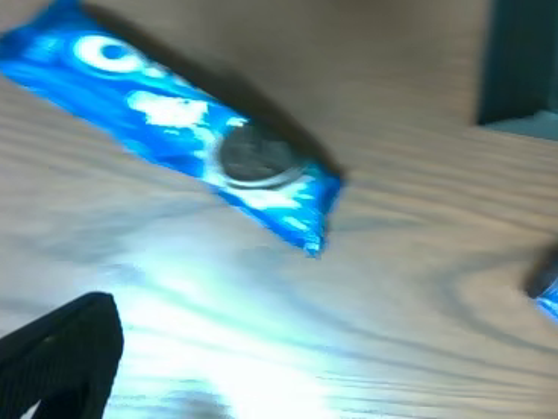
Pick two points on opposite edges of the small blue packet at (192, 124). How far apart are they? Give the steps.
True span ≈ 17.2 cm
Edge pixels: (25, 24), (331, 207)
Apparent span = √((331 − 25)² + (207 − 24)²) = 357 px
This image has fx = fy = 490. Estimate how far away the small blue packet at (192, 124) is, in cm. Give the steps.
Depth = focal length × true span / apparent span = 490 × 17.2 / 357 = 23.6 cm
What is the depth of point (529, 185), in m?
0.32
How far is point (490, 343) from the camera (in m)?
0.31
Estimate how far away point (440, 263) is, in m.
0.30
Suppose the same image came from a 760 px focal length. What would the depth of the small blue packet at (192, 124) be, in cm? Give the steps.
Depth = focal length × true span / apparent span = 760 × 17.2 / 357 = 36.6 cm
